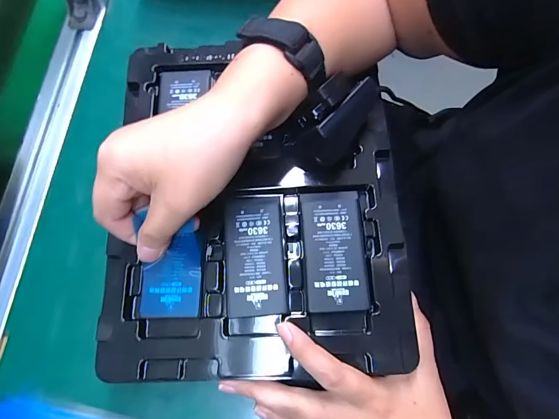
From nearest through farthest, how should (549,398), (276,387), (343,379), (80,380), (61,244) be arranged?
(549,398), (343,379), (276,387), (80,380), (61,244)

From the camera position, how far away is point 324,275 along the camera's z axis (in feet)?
0.817

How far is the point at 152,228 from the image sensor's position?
216mm

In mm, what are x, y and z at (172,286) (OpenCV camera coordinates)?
(-77, 56, 250)

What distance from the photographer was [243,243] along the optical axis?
10.18 inches

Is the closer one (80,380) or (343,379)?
(343,379)

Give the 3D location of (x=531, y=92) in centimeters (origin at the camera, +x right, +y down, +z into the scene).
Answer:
(12.8, -5.9, 17.8)

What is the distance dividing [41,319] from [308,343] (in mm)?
234

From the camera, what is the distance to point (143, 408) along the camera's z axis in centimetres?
26.4

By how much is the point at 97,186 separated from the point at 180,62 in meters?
0.163

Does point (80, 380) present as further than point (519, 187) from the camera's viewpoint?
Yes

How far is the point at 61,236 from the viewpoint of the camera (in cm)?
32.2

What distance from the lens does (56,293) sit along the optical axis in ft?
1.001

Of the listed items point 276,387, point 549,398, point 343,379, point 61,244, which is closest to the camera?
point 549,398

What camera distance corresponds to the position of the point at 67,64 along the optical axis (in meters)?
0.376

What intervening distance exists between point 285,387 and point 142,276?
0.421 feet

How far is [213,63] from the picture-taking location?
30.9cm

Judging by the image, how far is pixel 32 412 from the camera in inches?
10.52

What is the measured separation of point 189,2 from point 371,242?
0.341 metres

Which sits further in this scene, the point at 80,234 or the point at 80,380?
the point at 80,234

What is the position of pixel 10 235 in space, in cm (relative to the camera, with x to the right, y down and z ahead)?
(-25.6, 2.5, 32.8)

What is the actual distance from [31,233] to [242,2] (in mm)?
329

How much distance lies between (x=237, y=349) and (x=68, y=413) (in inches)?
6.02
